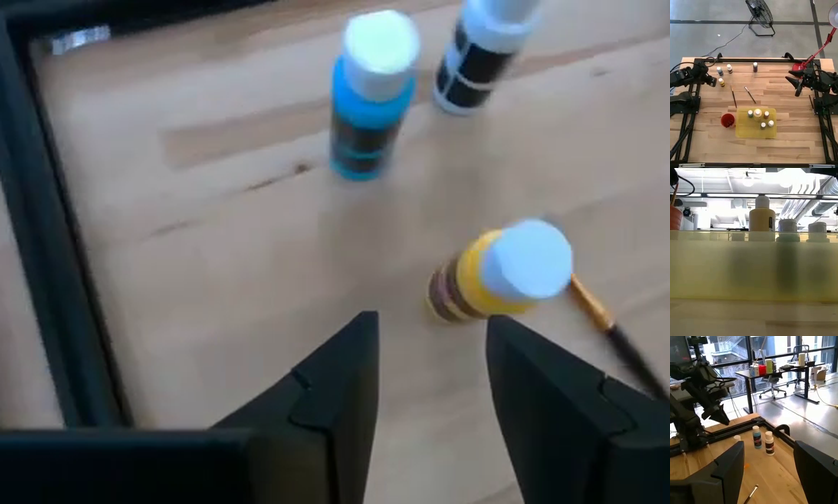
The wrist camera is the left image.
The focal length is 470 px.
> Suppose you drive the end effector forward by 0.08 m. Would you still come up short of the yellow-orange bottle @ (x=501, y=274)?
No
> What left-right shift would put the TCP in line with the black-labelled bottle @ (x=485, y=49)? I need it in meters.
My estimate is 0.033 m right.
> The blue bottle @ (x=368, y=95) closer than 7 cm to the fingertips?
No
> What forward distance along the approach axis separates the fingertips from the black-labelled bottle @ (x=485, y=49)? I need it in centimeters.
13.7 cm along the approach axis.
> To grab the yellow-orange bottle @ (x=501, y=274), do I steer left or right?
Right, I think.
